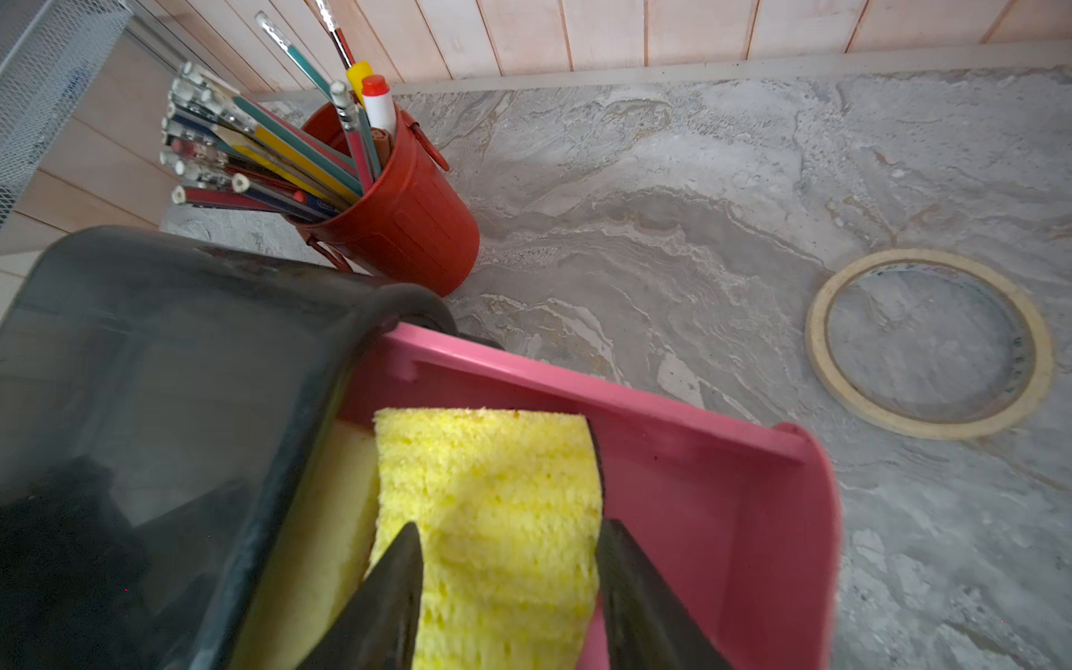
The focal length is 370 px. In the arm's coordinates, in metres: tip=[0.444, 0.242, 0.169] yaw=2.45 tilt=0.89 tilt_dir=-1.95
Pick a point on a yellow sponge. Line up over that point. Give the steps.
Yellow sponge: at (493, 465)
Going straight down, the gripper lands at: (516, 544)
Error right in the image ≈ -0.005 m
Error up in the image ≈ 0.018 m
Image right, in the arm's axes = (cos(yaw), sin(yaw)) = (cos(2.45), sin(2.45)) = (-0.770, 0.638)
Image up, in the arm's axes = (-sin(yaw), cos(yaw)) = (-0.638, -0.770)
Move = error right × image right + error up × image up = -0.005 × (-0.770, 0.638) + 0.018 × (-0.638, -0.770) = (-0.008, -0.017) m
Goal = tip + move = (0.444, 0.242) + (-0.008, -0.017) = (0.436, 0.225) m
Length of the move = √((-0.008)² + (-0.017)²) = 0.019 m
Already lined up (within 0.02 m)? 0.019 < 0.02, so yes
